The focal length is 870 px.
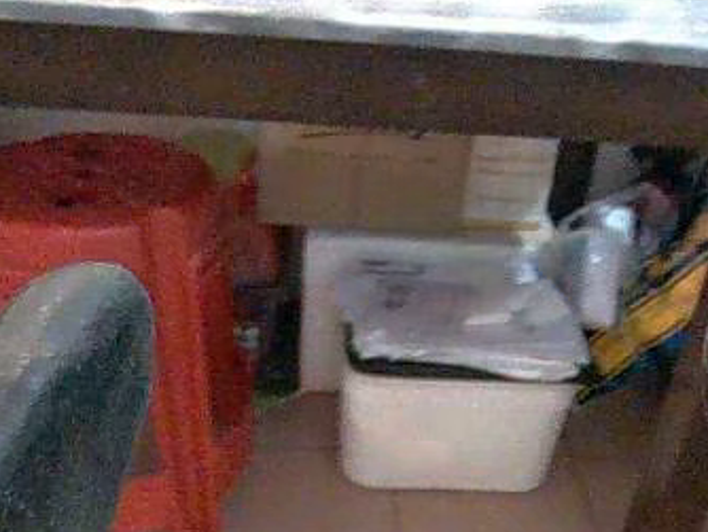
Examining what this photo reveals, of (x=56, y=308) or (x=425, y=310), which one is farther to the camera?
(x=425, y=310)

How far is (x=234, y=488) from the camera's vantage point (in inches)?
46.08

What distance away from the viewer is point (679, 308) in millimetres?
1143

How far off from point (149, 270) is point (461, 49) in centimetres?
41.2

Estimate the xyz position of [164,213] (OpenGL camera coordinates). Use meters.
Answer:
(-0.193, 0.054, -0.883)

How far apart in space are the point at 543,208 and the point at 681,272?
0.22m

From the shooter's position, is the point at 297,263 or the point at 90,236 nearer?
the point at 90,236

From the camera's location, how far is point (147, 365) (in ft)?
0.34

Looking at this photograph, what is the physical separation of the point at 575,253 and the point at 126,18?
2.488 feet

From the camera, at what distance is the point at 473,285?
116.4 centimetres

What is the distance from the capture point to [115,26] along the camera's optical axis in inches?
24.86

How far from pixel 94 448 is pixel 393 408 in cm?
102.8

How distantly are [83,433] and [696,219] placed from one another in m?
1.17

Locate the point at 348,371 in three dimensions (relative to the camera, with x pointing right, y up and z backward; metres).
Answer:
(-0.006, -0.131, -1.073)

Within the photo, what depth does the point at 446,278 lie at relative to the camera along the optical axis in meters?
1.18

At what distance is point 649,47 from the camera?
25.68 inches

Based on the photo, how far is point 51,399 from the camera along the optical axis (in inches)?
2.88

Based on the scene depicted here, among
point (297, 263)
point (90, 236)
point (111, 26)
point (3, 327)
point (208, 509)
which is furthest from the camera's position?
point (297, 263)

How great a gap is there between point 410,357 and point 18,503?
986 millimetres

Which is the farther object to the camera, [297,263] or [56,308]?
[297,263]

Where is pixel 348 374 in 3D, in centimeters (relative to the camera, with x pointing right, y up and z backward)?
(-0.6, -13.4, -107.5)

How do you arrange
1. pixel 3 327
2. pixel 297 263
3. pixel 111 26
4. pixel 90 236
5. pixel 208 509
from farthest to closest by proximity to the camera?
pixel 297 263, pixel 208 509, pixel 90 236, pixel 111 26, pixel 3 327

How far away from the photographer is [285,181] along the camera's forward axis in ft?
3.91
